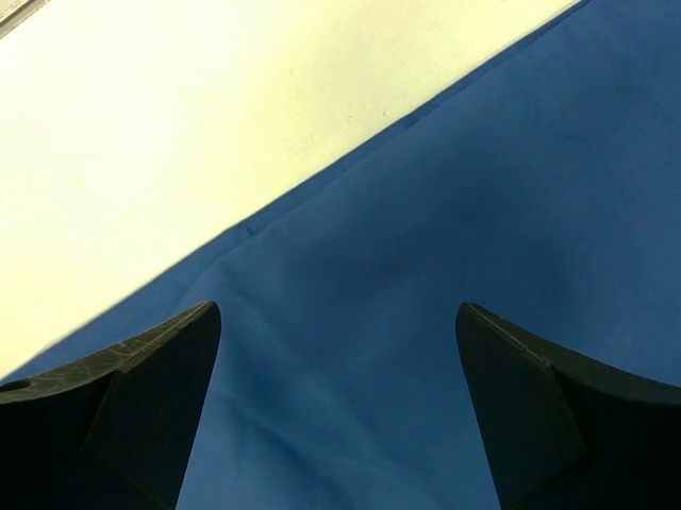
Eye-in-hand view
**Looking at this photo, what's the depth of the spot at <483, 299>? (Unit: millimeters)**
It's about 202 mm away.

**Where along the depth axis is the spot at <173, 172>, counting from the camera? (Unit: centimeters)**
Roughly 22 cm.

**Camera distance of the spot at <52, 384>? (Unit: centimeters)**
Looks like 8 cm.

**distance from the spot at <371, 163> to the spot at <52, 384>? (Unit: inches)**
It's about 6 in.

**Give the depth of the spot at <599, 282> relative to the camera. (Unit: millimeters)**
196 mm, roughly.

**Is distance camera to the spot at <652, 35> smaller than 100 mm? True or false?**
False

